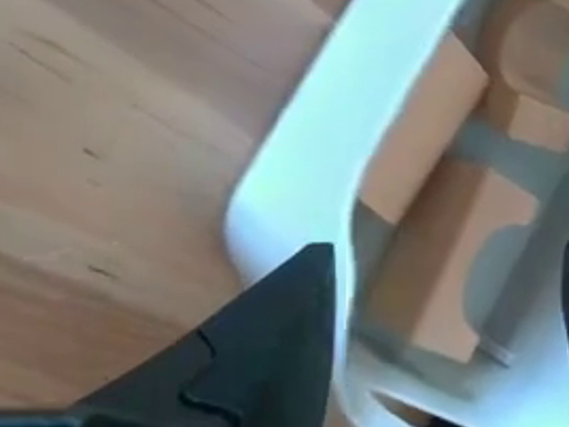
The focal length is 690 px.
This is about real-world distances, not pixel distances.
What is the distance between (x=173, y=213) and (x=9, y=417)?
0.168 m

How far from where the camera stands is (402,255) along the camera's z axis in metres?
0.237

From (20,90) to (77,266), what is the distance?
49 mm

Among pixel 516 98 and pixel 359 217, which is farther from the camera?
pixel 359 217

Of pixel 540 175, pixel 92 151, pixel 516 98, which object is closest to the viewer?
pixel 92 151

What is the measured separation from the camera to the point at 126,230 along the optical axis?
7.94 inches

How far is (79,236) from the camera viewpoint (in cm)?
19.6

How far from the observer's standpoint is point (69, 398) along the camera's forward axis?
20.8cm

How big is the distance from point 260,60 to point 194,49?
20 millimetres

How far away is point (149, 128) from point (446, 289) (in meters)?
0.104

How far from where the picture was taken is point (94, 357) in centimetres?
20.8

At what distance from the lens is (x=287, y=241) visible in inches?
6.89

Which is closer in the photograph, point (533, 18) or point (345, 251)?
point (345, 251)

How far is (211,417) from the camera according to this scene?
2.36 inches

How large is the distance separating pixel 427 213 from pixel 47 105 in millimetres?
121

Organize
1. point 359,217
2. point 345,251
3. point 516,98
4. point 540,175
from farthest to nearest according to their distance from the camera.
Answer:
1. point 540,175
2. point 359,217
3. point 516,98
4. point 345,251

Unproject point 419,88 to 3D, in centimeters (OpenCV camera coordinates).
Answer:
(4.3, -4.0, 21.2)

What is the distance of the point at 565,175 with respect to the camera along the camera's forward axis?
10.68 inches

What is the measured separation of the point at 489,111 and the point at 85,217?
5.09 inches

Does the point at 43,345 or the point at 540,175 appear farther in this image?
the point at 540,175

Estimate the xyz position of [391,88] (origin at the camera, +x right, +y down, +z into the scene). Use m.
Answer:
(0.026, -0.031, 0.165)

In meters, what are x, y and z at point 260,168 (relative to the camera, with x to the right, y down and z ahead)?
(-0.006, -0.013, 0.206)

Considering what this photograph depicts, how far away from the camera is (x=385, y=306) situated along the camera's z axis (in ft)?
0.777
